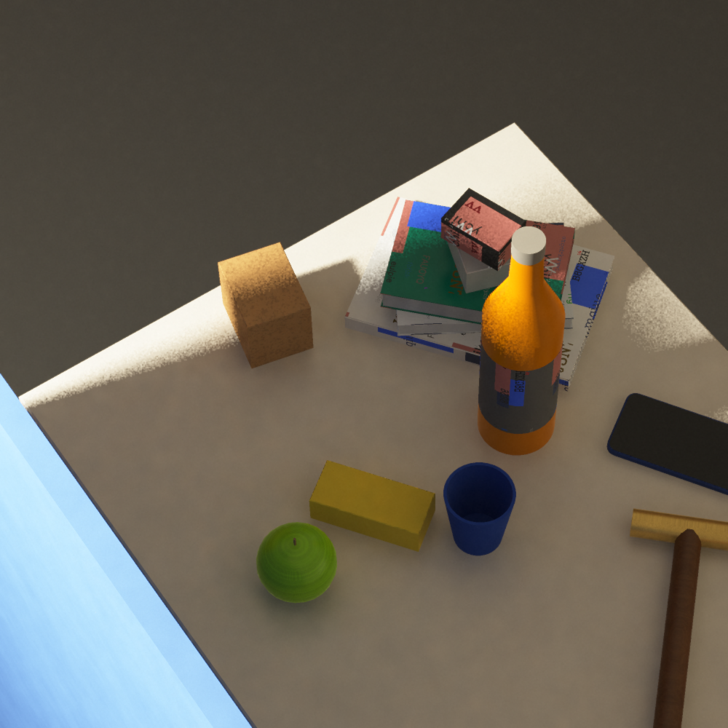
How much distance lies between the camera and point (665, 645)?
2.10 m

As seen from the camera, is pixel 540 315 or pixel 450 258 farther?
pixel 450 258

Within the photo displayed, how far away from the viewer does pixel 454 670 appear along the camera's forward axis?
210.7cm

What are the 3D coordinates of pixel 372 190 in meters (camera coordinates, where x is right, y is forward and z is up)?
(0.012, 3.257, 0.247)

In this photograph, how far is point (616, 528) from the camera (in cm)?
218.6

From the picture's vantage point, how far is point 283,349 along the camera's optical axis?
2.29 m

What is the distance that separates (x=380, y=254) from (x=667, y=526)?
1.383 ft

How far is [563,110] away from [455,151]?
0.18m

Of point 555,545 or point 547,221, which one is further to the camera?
point 547,221

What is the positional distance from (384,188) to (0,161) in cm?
55.4

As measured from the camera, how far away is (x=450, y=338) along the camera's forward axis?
2.29 metres

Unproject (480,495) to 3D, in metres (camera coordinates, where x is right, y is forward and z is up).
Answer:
(0.110, 2.172, -0.124)

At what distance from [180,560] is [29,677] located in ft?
0.59

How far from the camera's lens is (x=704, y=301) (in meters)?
3.14

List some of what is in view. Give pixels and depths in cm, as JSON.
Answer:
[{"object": "cup", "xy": [479, 506], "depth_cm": 218.5}, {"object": "bottle", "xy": [520, 352], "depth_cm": 208.2}]

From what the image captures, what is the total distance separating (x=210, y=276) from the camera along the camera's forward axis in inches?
125.17

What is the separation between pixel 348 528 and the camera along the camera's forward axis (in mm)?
2186

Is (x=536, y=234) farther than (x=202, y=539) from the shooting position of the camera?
No
